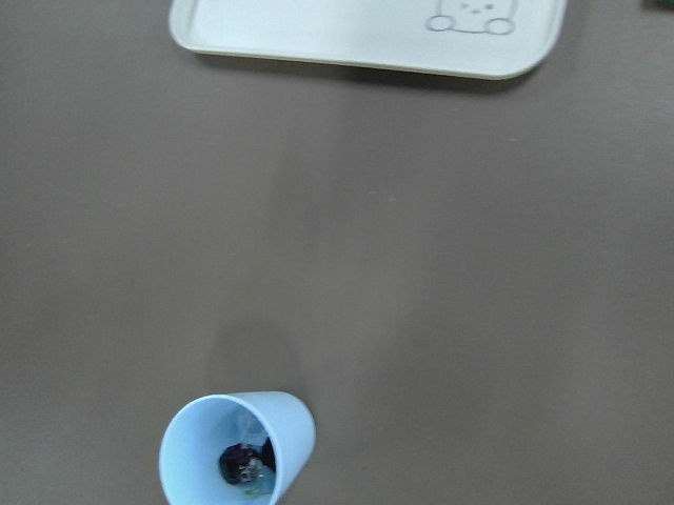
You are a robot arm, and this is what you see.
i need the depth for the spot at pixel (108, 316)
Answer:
40.2cm.
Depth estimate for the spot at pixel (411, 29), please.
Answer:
35.2cm.
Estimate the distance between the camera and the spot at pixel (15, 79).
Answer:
47.3cm.
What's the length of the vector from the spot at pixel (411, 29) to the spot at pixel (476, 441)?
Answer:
28.6cm.
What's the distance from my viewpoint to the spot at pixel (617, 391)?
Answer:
28.7cm.
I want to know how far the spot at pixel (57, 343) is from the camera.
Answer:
41.5cm.
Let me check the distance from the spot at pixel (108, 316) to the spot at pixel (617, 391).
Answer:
37.4cm.
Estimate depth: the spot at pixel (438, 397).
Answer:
31.7cm.
